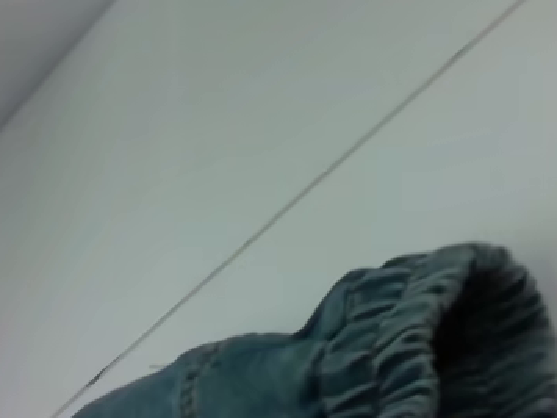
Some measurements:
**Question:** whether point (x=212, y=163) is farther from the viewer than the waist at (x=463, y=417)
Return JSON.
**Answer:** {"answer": true}

